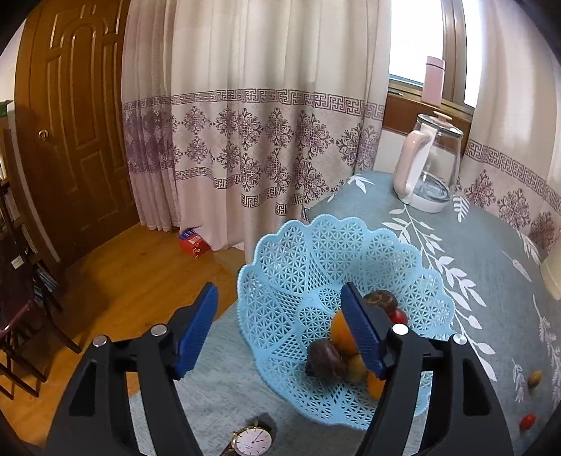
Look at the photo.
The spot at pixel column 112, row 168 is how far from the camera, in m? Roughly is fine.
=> 1.16 metres.
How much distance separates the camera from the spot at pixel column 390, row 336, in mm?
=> 69 millimetres.
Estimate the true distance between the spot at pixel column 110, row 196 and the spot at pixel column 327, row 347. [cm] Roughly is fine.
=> 168 centimetres.
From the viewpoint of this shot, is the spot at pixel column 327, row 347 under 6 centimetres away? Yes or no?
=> No.
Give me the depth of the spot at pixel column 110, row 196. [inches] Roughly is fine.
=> 48 inches.
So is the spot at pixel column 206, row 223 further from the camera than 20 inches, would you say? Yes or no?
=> Yes.
